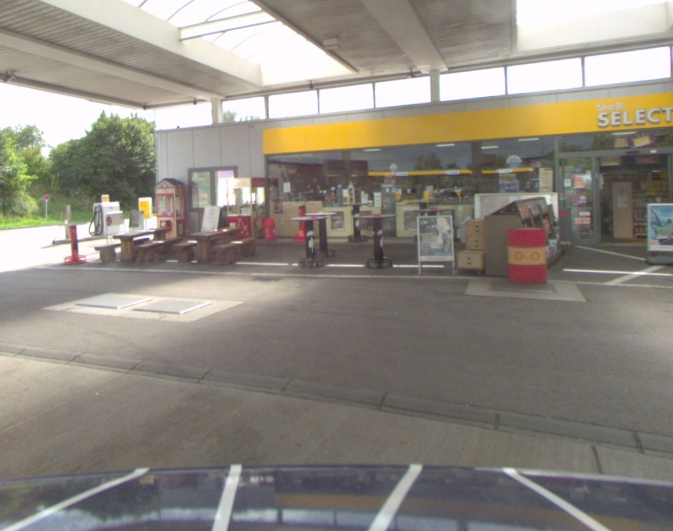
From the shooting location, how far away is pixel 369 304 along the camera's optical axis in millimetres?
8634

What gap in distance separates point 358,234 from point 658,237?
6.99 metres

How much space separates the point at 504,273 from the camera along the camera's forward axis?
10.2m

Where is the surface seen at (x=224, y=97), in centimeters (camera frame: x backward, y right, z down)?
(-1714, -383, -565)

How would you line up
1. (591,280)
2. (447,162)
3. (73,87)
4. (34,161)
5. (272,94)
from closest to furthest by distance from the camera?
(591,280), (73,87), (272,94), (447,162), (34,161)

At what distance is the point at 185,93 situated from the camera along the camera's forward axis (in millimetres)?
15302

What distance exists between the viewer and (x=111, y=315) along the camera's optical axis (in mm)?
7564

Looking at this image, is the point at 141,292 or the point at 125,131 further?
the point at 125,131

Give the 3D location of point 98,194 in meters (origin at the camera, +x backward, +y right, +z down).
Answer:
(-38.48, -18.61, -5.37)

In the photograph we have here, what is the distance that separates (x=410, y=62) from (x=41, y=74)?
955 centimetres

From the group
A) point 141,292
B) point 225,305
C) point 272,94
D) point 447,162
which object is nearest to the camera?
point 225,305

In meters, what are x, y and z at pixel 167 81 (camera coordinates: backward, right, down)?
(-14.01, -4.80, -5.17)

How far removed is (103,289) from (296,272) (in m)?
4.26

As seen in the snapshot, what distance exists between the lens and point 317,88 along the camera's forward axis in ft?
54.3

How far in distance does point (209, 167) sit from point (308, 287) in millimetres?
8999

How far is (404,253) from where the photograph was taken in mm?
14699

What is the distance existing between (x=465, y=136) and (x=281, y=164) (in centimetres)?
585

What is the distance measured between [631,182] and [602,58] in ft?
12.5

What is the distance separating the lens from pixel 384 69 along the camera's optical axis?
47.3 feet

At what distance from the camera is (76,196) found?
37.1 m

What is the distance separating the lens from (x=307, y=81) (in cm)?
1557

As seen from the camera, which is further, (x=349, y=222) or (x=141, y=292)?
(x=349, y=222)

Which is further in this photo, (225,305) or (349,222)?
(349,222)
